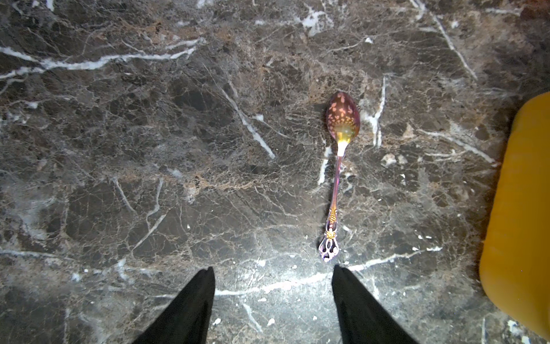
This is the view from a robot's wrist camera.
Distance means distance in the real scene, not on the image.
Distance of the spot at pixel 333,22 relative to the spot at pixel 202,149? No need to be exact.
19 centimeters
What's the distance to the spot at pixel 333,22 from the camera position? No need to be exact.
21 centimeters
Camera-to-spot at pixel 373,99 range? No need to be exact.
21 centimeters
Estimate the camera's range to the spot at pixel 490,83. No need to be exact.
22 centimeters
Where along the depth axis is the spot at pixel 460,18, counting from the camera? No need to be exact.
22 centimeters
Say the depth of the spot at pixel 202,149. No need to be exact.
20 centimeters
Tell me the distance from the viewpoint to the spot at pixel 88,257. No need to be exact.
19 centimeters
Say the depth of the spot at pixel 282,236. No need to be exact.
20 centimeters
